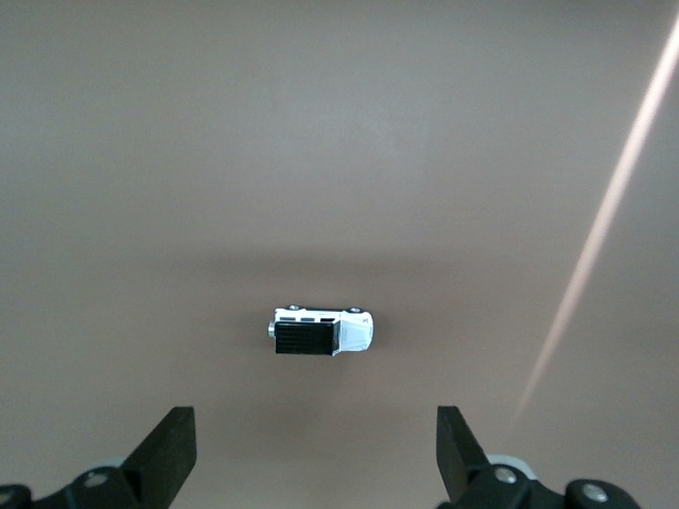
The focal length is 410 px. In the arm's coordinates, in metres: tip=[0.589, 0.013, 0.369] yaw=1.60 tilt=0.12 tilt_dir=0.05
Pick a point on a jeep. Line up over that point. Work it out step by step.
Jeep: at (321, 330)
Where the gripper would land: (334, 248)
Offset right in the image ≈ -0.016 m
Offset up in the image ≈ -0.092 m
Image right, in the arm's axes = (cos(yaw), sin(yaw)) = (cos(1.60), sin(1.60)) = (-0.029, 1.000)
Image up, in the arm's axes = (-sin(yaw), cos(yaw)) = (-1.000, -0.029)
Move = offset right × image right + offset up × image up = -0.016 × (-0.029, 1.000) + (-0.092) × (-1.000, -0.029) = (0.092, -0.013) m
Target = tip + move = (0.589, 0.013) + (0.092, -0.013) = (0.681, 0.000) m
Length of the move = √(0.092² + (-0.013)²) = 0.093 m
Lined up to begin with (within 0.02 m)? 0.093 ≥ 0.02, so no
